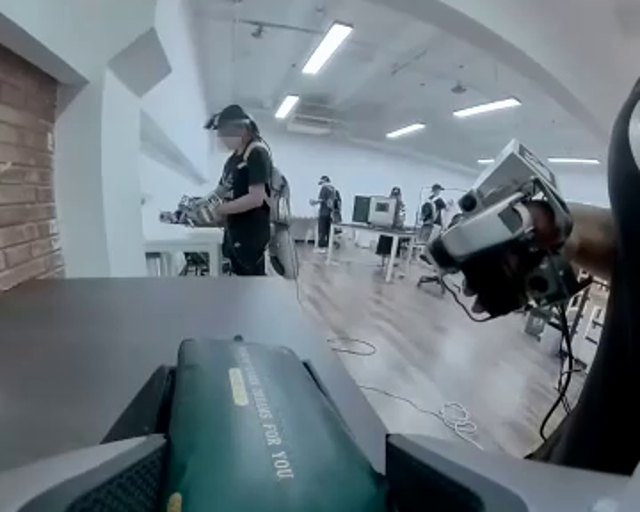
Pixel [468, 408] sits 1414 mm from the camera.
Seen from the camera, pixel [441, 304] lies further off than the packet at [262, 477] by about 3295 mm.
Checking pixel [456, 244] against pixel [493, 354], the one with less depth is pixel [456, 244].
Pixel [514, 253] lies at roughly 187 mm from the camera.
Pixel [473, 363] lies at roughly 1971 mm from the camera.
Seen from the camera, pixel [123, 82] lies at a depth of 818 mm.
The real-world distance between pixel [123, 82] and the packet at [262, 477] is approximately 1293 mm.
